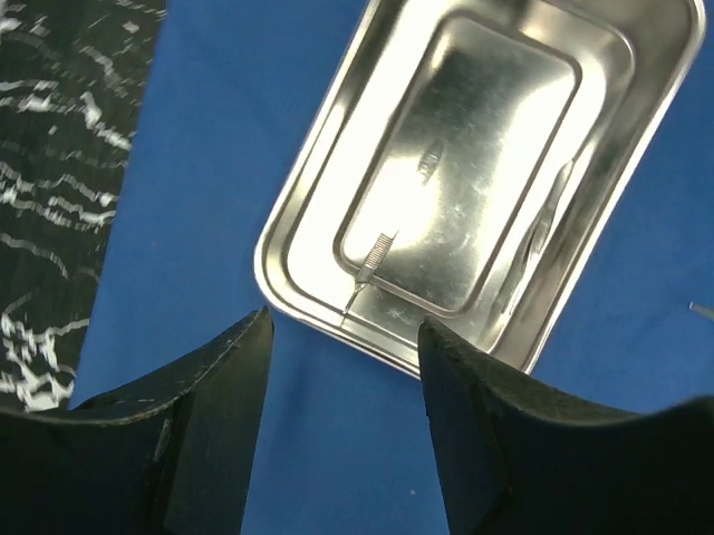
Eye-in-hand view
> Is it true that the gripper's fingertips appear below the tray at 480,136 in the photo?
Yes.
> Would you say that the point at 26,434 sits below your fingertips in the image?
Yes.
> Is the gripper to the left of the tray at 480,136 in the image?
Yes.
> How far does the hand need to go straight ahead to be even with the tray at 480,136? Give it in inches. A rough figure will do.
6
